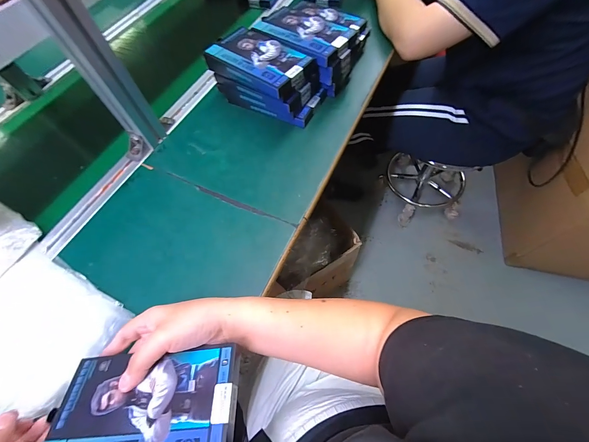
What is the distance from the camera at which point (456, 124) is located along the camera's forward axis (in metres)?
0.729

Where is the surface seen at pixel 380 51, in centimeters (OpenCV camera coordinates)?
(18.4, -36.3, 57.0)

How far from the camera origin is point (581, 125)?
0.720 meters

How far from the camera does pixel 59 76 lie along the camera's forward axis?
58.8 centimetres

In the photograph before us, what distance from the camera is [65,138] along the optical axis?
0.636 m

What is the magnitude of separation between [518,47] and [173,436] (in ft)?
2.683

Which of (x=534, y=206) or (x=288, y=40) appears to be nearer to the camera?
(x=288, y=40)

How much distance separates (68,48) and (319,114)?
35.8 cm

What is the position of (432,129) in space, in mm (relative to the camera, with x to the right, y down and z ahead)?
(406, -269, 783)

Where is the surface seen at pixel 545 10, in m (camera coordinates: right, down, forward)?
(0.447, -0.375, 0.473)

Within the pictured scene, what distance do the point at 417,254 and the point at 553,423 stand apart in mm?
1087

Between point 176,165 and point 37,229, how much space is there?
0.210m

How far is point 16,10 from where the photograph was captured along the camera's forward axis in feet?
0.939

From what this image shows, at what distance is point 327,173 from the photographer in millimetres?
416

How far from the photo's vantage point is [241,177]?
42.7 cm

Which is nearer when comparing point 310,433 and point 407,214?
point 310,433

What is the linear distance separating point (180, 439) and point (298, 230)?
0.251 metres

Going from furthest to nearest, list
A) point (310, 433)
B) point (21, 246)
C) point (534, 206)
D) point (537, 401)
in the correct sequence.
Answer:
1. point (534, 206)
2. point (21, 246)
3. point (310, 433)
4. point (537, 401)

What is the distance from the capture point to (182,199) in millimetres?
414

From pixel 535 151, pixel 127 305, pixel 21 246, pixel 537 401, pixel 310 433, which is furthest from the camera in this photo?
pixel 535 151

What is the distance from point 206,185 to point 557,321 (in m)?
1.213

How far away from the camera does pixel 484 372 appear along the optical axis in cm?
14.1

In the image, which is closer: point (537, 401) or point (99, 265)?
point (537, 401)
